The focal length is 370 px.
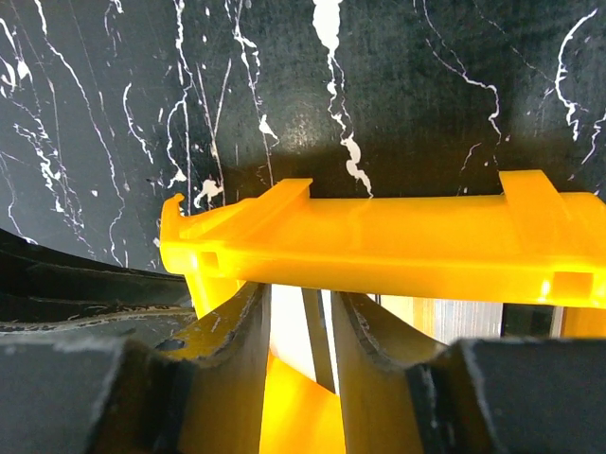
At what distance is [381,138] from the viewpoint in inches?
6.03

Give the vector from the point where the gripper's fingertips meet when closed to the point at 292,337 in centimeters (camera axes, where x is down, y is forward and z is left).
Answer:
(3.6, 4.5, 0.6)

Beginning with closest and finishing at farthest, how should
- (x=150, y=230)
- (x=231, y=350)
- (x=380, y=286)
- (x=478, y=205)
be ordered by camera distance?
(x=231, y=350)
(x=380, y=286)
(x=478, y=205)
(x=150, y=230)

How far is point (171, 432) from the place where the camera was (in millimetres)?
47

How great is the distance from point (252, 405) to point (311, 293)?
8.9cm

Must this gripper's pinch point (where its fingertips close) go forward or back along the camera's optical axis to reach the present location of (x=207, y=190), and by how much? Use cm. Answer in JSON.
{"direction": "forward", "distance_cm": 4.3}

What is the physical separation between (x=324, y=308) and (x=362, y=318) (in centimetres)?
8.7

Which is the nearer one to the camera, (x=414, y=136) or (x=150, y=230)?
(x=414, y=136)

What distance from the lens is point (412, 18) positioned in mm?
132

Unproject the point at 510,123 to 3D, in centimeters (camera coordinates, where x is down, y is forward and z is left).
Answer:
(-4.0, 13.5, -7.5)

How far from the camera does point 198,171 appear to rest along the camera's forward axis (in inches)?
7.48

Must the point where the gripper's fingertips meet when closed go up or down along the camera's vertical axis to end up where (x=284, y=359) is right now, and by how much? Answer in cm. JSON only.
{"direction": "down", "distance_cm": 5.2}

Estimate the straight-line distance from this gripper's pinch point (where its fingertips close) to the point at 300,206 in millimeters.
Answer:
30

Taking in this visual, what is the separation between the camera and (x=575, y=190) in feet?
0.451

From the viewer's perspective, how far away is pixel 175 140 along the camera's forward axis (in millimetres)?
186

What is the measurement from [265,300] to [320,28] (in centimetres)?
10.6

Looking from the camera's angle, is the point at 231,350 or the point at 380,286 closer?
the point at 231,350

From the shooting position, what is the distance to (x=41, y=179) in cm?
23.1

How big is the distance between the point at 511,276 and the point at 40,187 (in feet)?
0.877

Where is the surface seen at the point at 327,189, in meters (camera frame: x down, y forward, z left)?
(-0.019, 0.170, -0.009)

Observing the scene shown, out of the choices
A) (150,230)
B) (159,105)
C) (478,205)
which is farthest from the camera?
(150,230)

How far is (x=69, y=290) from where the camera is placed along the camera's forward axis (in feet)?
0.559

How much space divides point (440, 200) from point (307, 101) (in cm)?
6.9

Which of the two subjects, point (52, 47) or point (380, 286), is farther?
point (52, 47)

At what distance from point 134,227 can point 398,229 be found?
0.166 m

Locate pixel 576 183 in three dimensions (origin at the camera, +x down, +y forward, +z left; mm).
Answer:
(-18, 136, -100)

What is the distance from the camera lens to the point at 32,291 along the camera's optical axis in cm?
16.3
